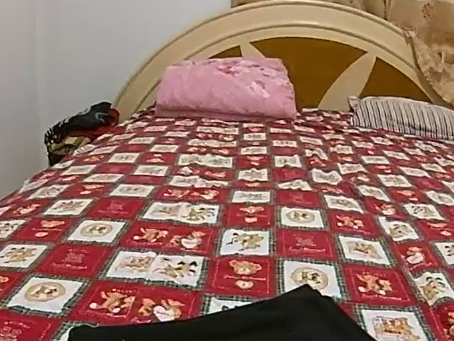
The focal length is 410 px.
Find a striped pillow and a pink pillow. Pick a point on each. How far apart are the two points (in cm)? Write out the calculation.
Striped pillow: at (374, 112), depth ≈ 158.3 cm
Pink pillow: at (244, 88), depth ≈ 154.1 cm
Gap in the image plane ≈ 55.6 cm
Depth gap = 158.3 - 154.1 = 4.2 cm
Total distance = sqrt(gap in the image plane^2 + depth gap^2) = sqrt(55.6^2 + 4.2^2) = 55.8 cm
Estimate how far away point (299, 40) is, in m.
1.760
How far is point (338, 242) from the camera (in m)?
0.620
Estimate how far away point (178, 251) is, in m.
0.599
